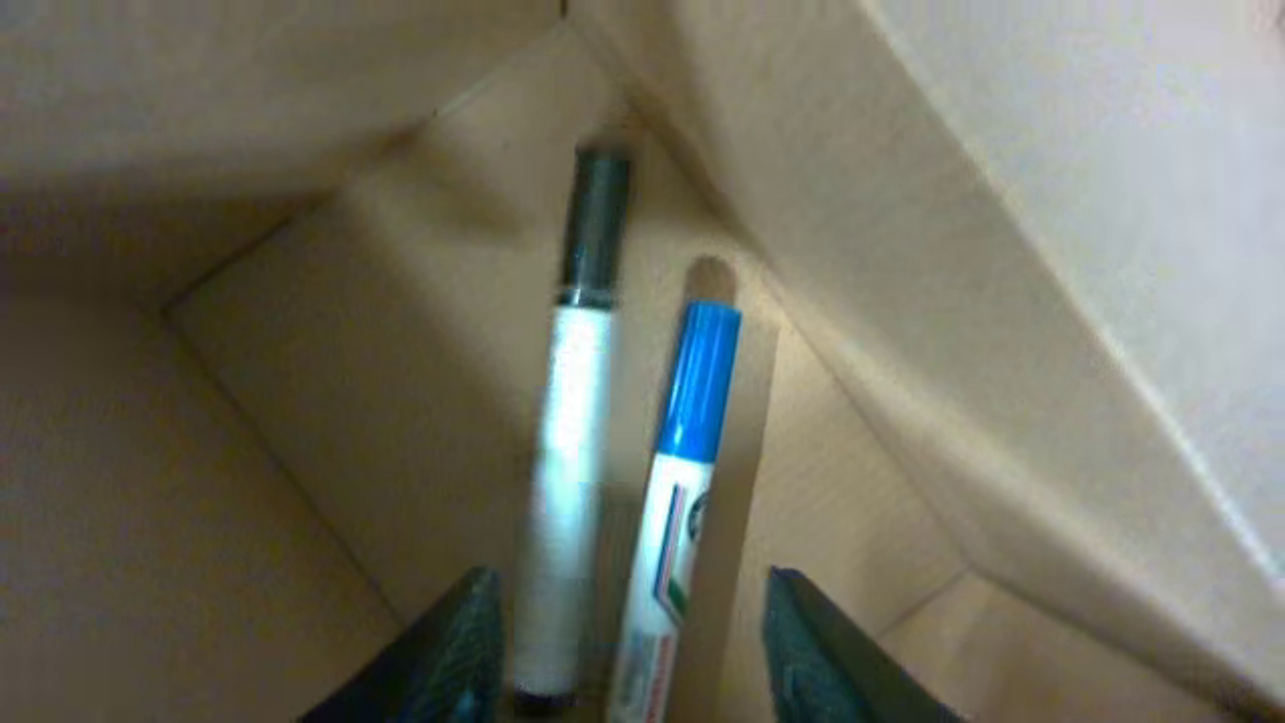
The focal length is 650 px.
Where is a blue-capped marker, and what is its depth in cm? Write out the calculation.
Pixel: (689, 438)
Edges: (645, 509), (702, 520)
Size in the image = √((702 − 645)² + (520 − 509)²) = 58 px
Real size ≈ 1.4 cm
Distance from the camera = focal length × real size ÷ size in the image = 650 × 1.4 ÷ 58 = 15.7 cm
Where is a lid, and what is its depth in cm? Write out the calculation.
Pixel: (711, 324)
Edges: (685, 456), (717, 303)
Size in the image = √((717 − 685)² + (456 − 303)²) = 156 px
Real size ≈ 3.8 cm
Distance from the camera = focal length × real size ÷ size in the image = 650 × 3.8 ÷ 156 = 15.8 cm
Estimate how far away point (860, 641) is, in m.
0.07
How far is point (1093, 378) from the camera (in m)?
0.08
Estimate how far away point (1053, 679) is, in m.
0.13
